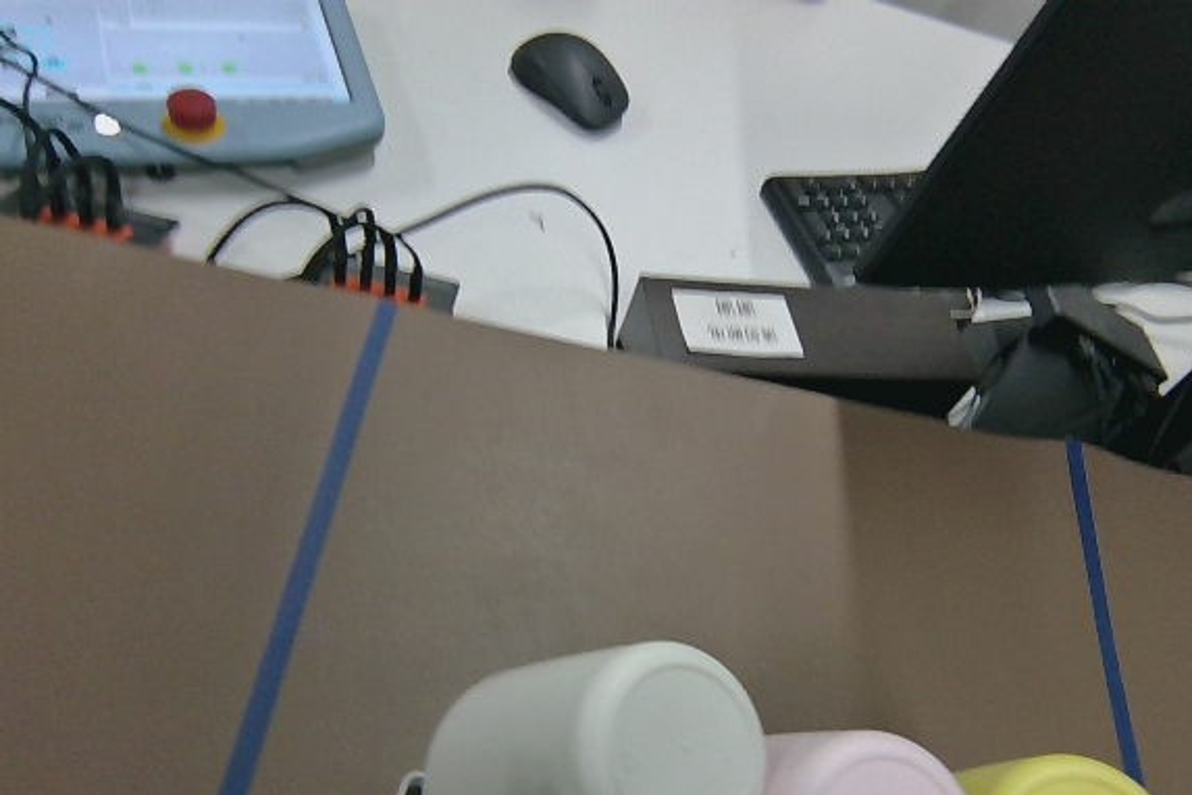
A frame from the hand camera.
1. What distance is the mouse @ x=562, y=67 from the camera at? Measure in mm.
about 765 mm
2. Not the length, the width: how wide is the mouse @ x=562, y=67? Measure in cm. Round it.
about 6 cm
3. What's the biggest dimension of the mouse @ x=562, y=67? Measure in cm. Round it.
about 9 cm
